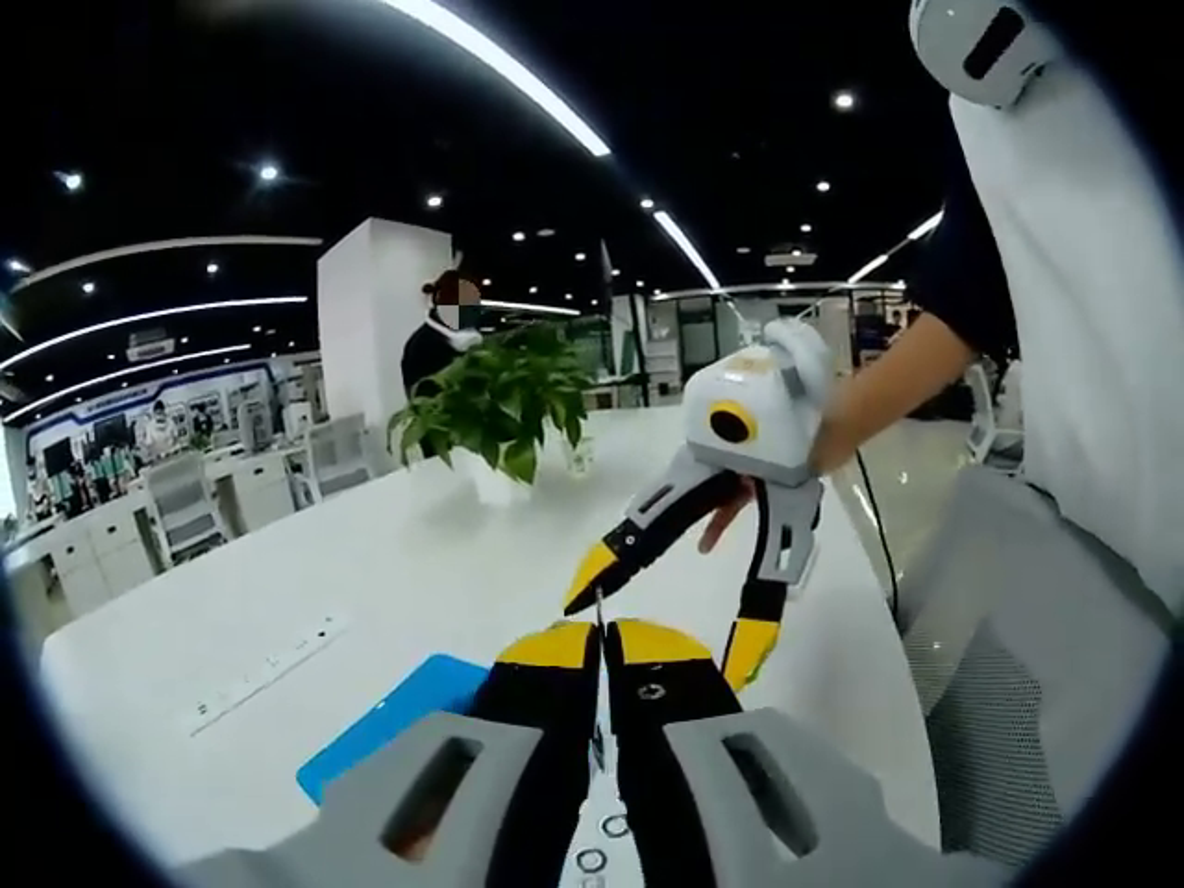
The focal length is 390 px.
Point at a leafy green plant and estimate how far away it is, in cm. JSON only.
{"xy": [524, 380], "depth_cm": 63.0}
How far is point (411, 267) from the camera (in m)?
2.939
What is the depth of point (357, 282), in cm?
262.0
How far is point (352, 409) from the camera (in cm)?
289.7
